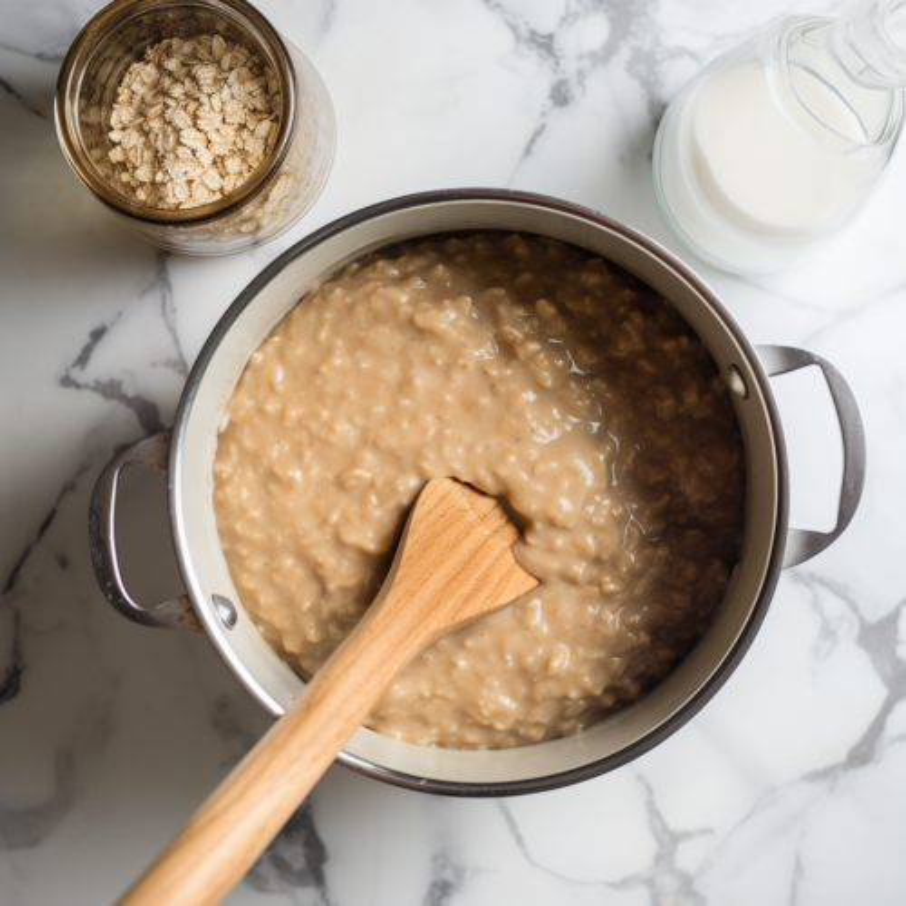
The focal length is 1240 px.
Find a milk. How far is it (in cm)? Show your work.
Location: (771, 153)
Edges: (684, 240), (841, 71)
Size in pixels = √((841 - 684)² + (240 - 71)²) = 231 px
True size ≈ 8.4 cm
Distance = focal length · true size / size in pixels = 1240 · 8.4 / 231 = 45.1 cm
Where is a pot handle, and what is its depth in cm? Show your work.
Location: (850, 448)
Edges: (814, 354), (832, 542)
Size in pixels = √((832 - 814)² + (542 - 354)²) = 189 px
True size ≈ 6.4 cm
Distance = focal length · true size / size in pixels = 1240 · 6.4 / 189 = 42.0 cm
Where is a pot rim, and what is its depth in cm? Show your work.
Location: (696, 287)
Edges: (332, 221), (685, 722)
Size in pixels = √((685 - 332)² + (722 - 221)²) = 613 px
True size ≈ 20.2 cm
Distance = focal length · true size / size in pixels = 1240 · 20.2 / 613 = 40.9 cm
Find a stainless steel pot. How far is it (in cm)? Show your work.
Location: (287, 685)
Edges: (102, 484), (857, 501)
Size in pixels = √((857 - 102)² + (501 - 484)²) = 755 px
True size ≈ 25.7 cm
Distance = focal length · true size / size in pixels = 1240 · 25.7 / 755 = 42.2 cm
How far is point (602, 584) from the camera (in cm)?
43.2
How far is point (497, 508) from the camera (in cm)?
43.1
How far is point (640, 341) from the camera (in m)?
0.430
